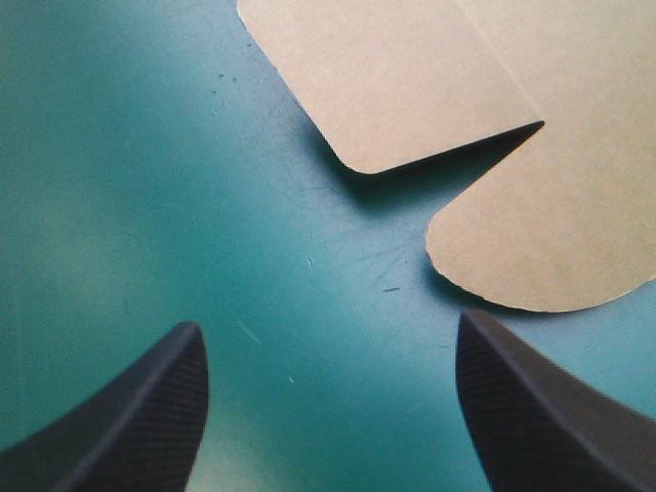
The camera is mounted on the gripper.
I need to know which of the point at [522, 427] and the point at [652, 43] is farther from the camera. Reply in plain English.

The point at [652, 43].

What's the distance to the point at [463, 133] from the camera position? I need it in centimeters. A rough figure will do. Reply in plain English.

29 centimetres from the camera.

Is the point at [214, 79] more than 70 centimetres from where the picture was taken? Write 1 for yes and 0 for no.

0

